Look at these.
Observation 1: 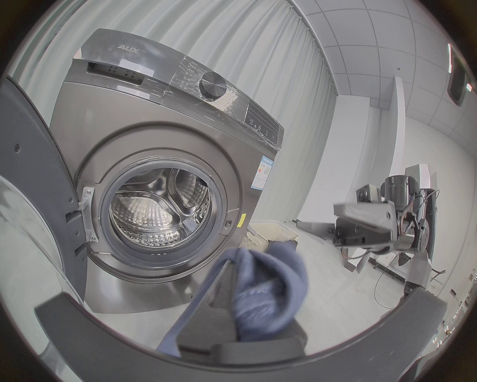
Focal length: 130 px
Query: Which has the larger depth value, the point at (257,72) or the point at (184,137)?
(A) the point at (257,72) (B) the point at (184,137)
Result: (A)
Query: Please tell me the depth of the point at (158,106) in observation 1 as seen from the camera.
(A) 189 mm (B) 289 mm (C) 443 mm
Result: (A)
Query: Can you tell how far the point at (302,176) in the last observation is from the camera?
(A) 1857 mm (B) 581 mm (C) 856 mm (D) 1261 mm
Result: (A)
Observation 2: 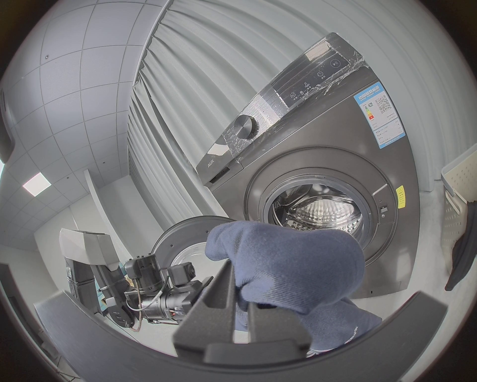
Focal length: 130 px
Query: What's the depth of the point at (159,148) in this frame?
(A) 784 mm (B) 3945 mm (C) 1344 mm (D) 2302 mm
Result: (C)
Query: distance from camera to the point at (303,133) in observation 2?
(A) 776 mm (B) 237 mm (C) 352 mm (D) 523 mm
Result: (B)
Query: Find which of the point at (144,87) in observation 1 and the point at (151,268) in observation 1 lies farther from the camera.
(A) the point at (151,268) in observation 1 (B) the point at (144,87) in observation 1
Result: (A)
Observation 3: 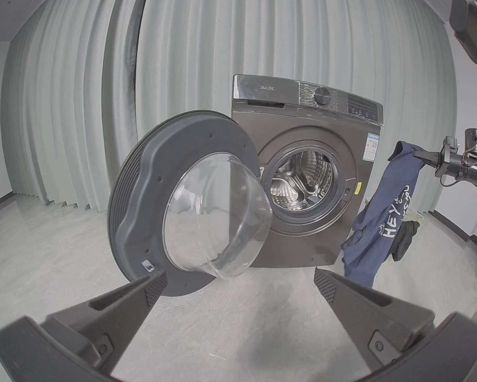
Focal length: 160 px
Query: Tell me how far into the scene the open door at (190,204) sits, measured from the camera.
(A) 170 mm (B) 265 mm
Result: (B)
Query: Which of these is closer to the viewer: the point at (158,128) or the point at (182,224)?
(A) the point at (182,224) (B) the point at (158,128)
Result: (B)
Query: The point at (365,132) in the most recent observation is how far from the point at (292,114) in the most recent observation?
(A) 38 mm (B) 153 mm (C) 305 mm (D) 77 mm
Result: (C)
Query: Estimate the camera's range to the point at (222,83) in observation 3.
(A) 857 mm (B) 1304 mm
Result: (A)
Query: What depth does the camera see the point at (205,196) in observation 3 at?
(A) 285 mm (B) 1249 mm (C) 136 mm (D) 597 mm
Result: (A)
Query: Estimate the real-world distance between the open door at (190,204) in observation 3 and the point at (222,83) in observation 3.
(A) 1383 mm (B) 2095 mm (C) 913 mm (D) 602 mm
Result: (C)
